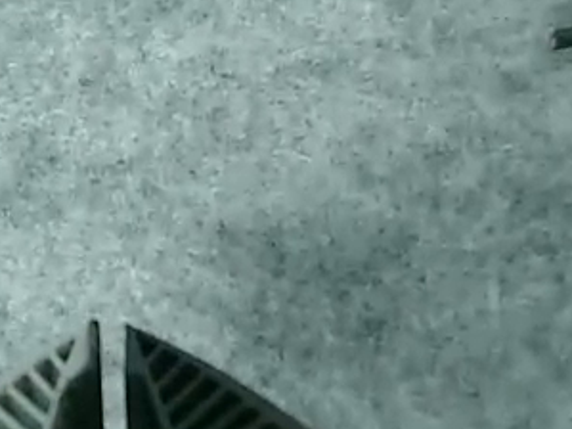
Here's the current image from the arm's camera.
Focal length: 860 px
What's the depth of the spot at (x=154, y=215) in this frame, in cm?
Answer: About 17 cm
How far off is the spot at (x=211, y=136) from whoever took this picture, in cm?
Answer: About 18 cm
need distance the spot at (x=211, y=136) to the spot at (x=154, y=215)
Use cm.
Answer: About 2 cm
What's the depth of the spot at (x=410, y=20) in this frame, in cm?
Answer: About 18 cm
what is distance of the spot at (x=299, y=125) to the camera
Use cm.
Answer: About 18 cm
